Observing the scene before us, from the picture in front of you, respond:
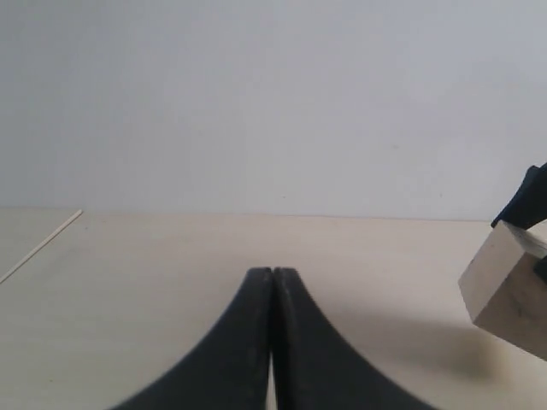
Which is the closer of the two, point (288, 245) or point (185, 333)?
point (185, 333)

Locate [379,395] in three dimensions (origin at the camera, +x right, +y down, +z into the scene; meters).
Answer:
(0.016, 0.031, 0.062)

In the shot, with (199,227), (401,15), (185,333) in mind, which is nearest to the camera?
(185,333)

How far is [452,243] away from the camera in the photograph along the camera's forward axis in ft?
2.01

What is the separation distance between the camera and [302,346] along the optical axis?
3.05 inches

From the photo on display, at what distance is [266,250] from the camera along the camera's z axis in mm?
600

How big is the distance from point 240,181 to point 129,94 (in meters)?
0.22

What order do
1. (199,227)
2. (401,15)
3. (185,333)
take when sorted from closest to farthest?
(185,333), (401,15), (199,227)

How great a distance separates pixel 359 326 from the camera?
1.437 feet

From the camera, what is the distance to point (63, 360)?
40.7 cm

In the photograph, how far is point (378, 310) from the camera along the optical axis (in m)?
0.46

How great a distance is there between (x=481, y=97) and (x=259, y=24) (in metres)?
0.34

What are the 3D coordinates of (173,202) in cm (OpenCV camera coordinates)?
(-16.9, 2.9, 71.9)

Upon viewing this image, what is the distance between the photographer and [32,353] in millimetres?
417

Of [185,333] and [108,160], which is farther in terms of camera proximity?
[108,160]

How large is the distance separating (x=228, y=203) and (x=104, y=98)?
0.25 meters

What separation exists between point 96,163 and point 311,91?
37.4 cm

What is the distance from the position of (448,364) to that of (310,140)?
1.209 feet

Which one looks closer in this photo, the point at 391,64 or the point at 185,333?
the point at 185,333

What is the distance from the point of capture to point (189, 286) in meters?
0.52

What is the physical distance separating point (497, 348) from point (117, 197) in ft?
1.94

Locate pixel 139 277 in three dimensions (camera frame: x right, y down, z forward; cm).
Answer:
(-16.9, 11.7, 54.0)

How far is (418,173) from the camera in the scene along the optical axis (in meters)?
0.66
